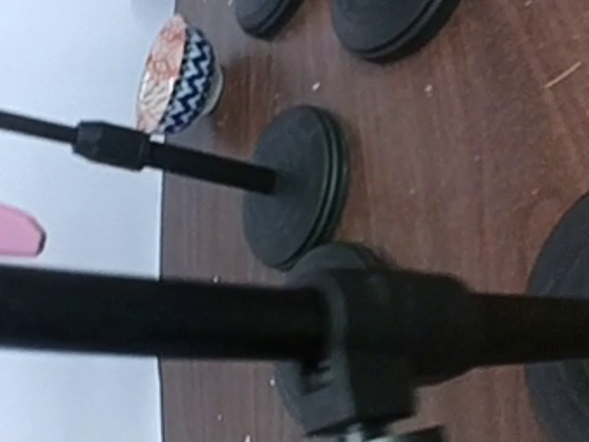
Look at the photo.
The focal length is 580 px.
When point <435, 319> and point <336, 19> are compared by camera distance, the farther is point <336, 19>.
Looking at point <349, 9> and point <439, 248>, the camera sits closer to point <439, 248>.
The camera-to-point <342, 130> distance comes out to 35.2 cm.
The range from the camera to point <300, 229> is 34.6 cm.
